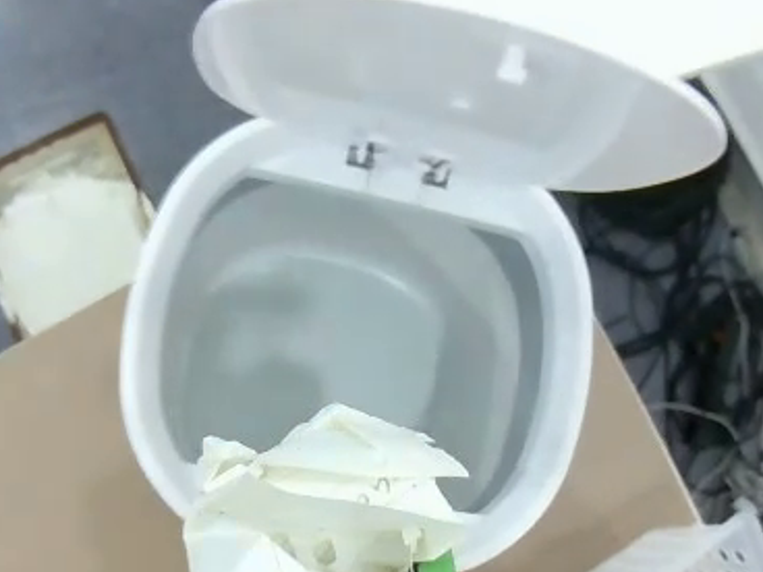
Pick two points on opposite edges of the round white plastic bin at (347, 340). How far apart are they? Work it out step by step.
Actual size ≈ 13.0 cm
Edge pixels: (156, 220), (591, 329)
Size in the image = √((591 − 156)² + (329 − 220)²) = 448 px
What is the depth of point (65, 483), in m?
0.313
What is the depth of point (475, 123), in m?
0.167
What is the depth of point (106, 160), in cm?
103.2
